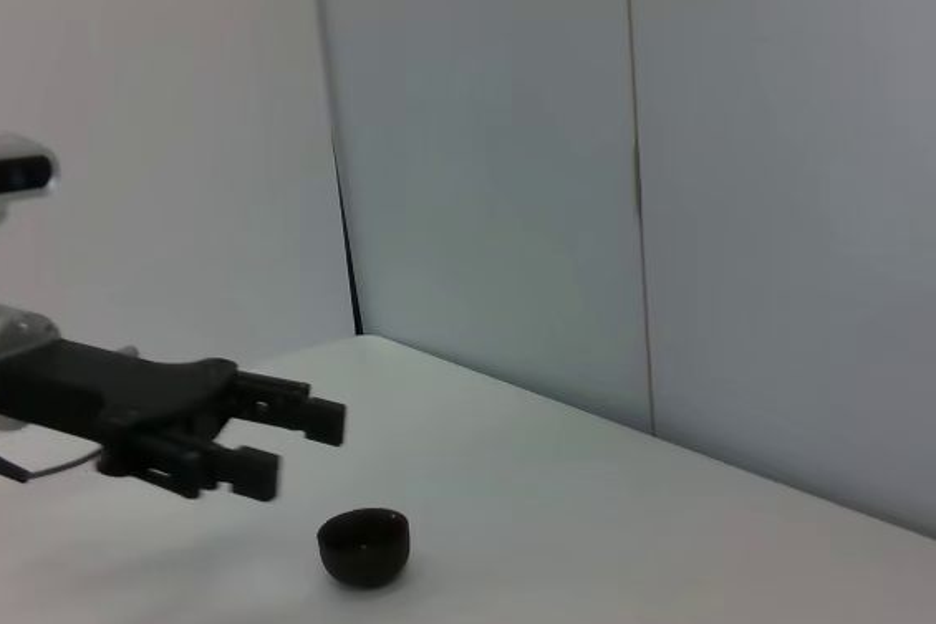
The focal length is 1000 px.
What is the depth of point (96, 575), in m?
0.60
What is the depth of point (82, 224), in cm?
86.7
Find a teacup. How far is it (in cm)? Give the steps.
Pixel: (365, 547)
Edge pixels: (320, 554), (409, 544)
Span in pixels = sqrt((409 - 320)**2 + (554 - 544)**2) = 90 px
Physical span ~ 4.9 cm
Distance = focal length * physical span / span in pixels = 1000 * 4.9 / 90 = 54.4 cm
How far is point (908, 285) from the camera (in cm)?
53.2
